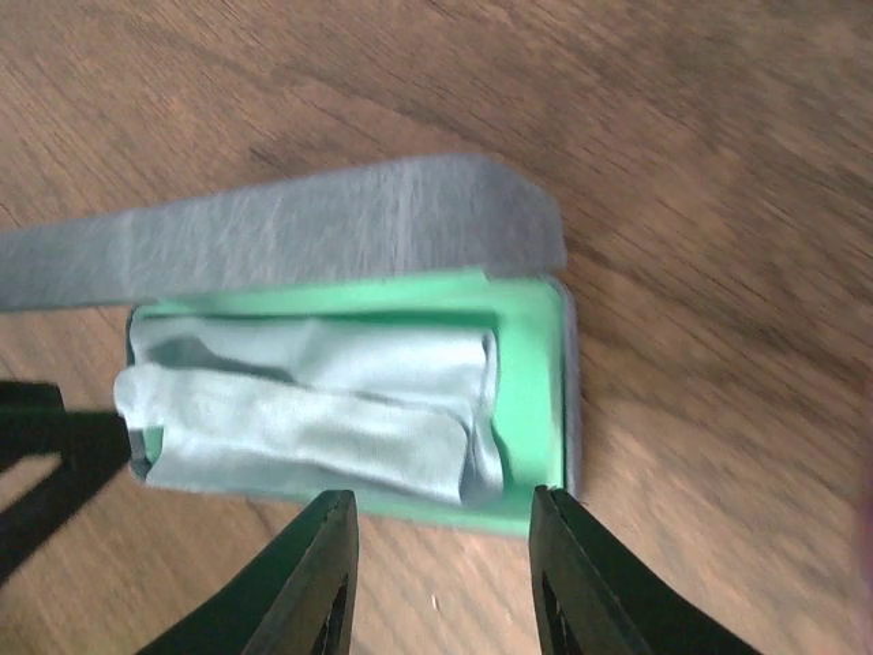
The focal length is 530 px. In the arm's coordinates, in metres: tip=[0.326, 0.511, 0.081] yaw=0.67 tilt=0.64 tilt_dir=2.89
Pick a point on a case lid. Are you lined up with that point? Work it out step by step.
Case lid: pixel (444, 212)
Going straight down, the gripper lands at: (523, 464)
Error right in the image ~ 0.011 m, after correcting for the viewing angle (in raw pixels, the point is left of the landing spot)
Error up in the image ~ 0.049 m
Image right, in the arm's axes = (cos(yaw), sin(yaw)) = (cos(0.67), sin(0.67)) = (0.784, 0.621)
Image up, in the arm's axes = (-sin(yaw), cos(yaw)) = (-0.621, 0.784)
Move = error right * image right + error up * image up = 0.011 * (0.784, 0.621) + 0.049 * (-0.621, 0.784) = (-0.022, 0.045) m
New position = tip + move = (0.326, 0.511) + (-0.022, 0.045) = (0.304, 0.556) m
Length of the move = sqrt((-0.022)**2 + 0.045**2) = 0.050 m
Lined up (within 0.02 m)? 0.050 >= 0.02, so no
